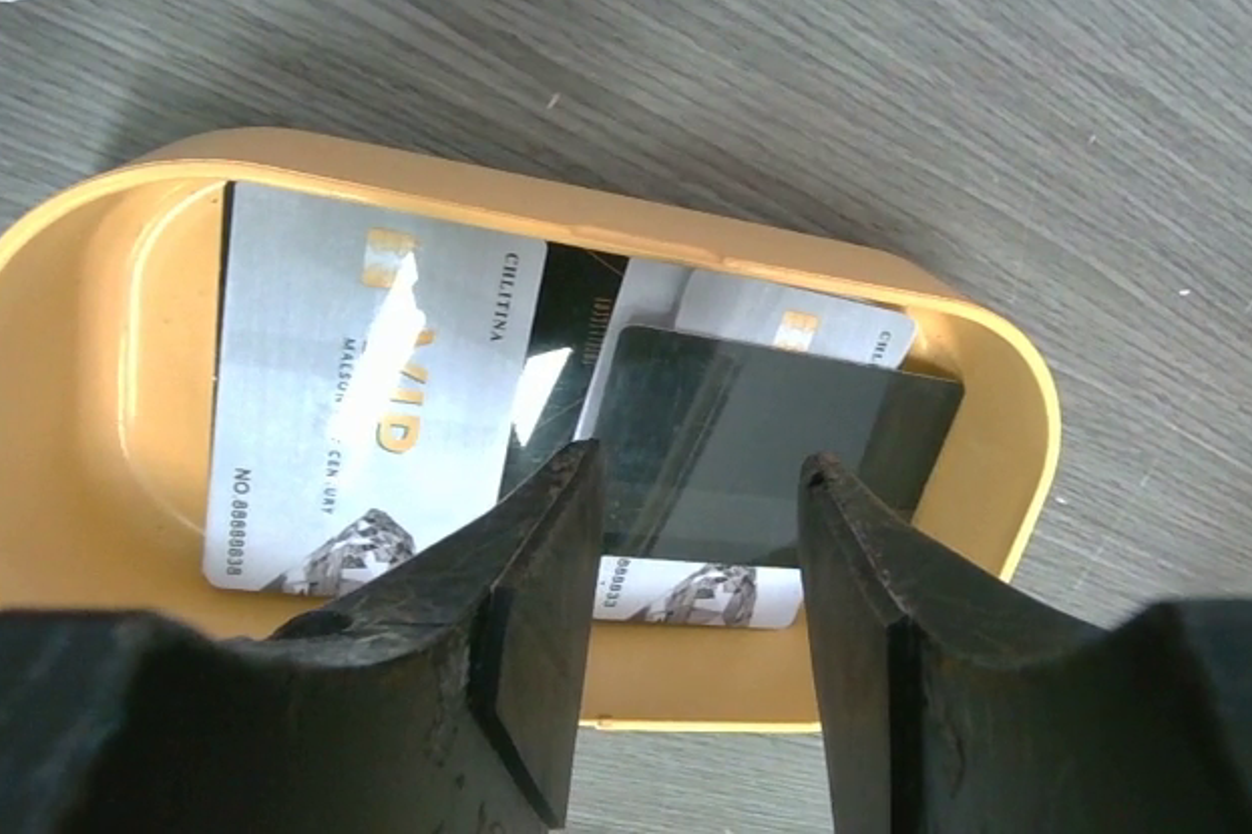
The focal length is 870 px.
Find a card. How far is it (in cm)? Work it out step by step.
Position in the image: (378, 300)
Edge pixels: (217, 382), (510, 434)
Size in pixels = √((510 - 217)² + (434 - 382)²) = 298 px
Real size ≈ 5.4 cm
Depth = focal length · real size / size in pixels = 870 · 5.4 / 298 = 15.8 cm
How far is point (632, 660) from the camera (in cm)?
19.4
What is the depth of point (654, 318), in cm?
17.4
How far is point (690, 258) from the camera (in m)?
0.145
